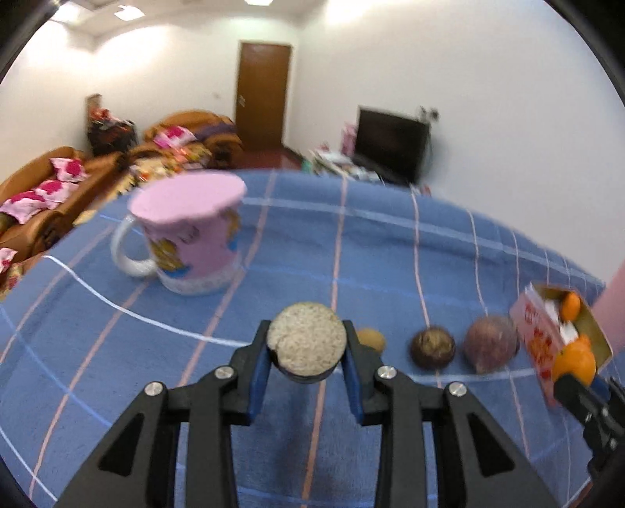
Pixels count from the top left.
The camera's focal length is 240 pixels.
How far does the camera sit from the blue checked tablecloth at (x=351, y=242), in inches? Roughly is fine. 10in
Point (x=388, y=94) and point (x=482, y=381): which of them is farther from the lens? Point (x=388, y=94)
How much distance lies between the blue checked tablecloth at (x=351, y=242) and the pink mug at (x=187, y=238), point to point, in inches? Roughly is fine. 7in
